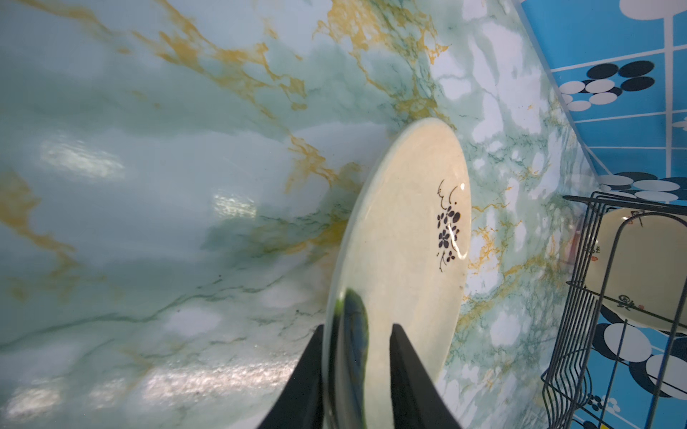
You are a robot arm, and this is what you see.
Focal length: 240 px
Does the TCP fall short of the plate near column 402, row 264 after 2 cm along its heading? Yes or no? yes
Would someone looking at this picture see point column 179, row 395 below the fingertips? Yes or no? yes
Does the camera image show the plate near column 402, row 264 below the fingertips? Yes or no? no
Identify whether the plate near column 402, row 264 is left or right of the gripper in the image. right
